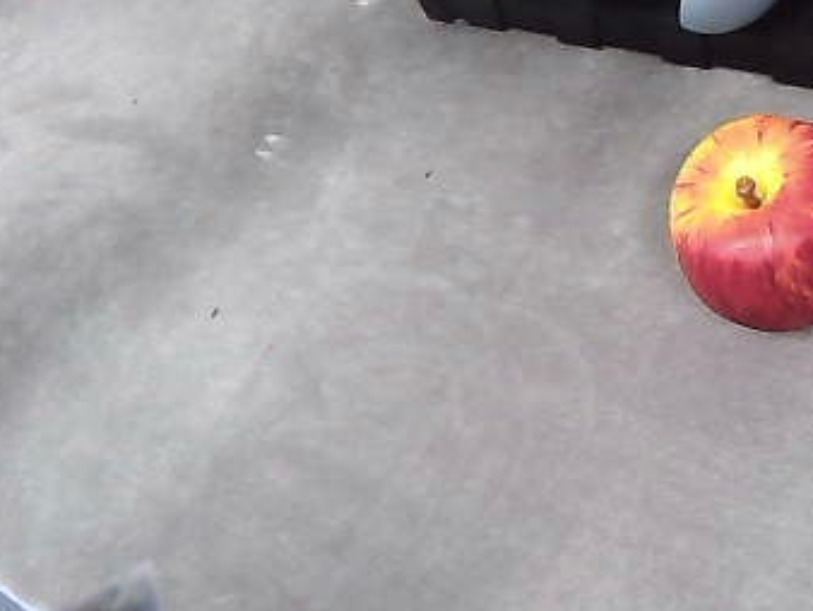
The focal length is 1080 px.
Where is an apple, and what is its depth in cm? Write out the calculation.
Location: (775, 222)
Opposite edges: (770, 114), (770, 330)
Size in pixels = 330 − 114 = 216 px
Actual size ≈ 7.5 cm
Distance = focal length × actual size / size in pixels = 1080 × 7.5 / 216 = 37.5 cm
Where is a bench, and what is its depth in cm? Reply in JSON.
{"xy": [357, 429], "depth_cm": 45.5}
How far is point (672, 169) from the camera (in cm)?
46.4
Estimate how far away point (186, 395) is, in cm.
49.9
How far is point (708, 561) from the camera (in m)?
0.376
